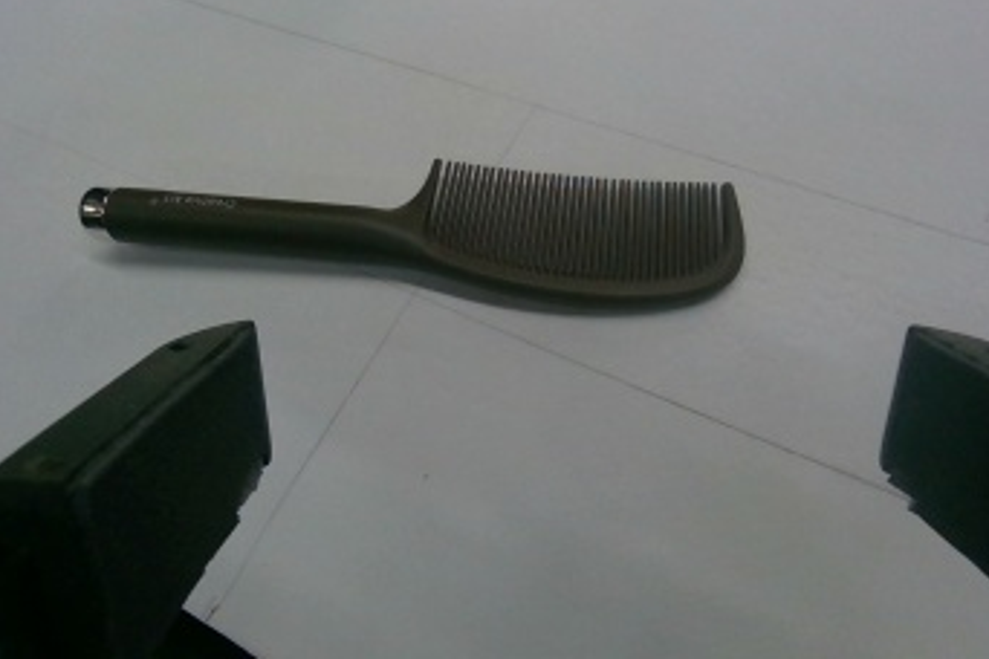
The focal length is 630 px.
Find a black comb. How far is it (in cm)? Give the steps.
Pixel: (481, 232)
Opposite edges: (82, 196), (745, 250)
Apparent size = sqrt((745 - 82)^2 + (250 - 196)^2) = 665 px
Real size ≈ 22.0 cm
Distance from the camera = focal length * real size / apparent size = 630 * 22.0 / 665 = 20.8 cm
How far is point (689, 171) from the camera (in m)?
0.22
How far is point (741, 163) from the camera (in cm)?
22.4
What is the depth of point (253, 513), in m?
0.18
